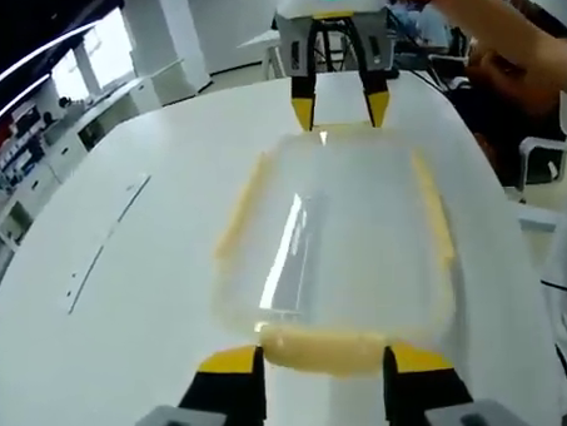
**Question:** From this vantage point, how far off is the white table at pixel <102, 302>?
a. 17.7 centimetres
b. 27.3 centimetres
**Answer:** b

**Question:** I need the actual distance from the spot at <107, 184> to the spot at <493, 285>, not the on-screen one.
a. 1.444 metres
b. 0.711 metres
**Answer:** b

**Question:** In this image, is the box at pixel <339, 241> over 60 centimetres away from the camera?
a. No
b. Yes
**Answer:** a

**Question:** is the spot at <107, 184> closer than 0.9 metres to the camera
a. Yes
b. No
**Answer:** a

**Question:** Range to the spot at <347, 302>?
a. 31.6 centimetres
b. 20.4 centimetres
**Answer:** b

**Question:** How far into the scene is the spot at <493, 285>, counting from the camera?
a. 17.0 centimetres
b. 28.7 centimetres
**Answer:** a

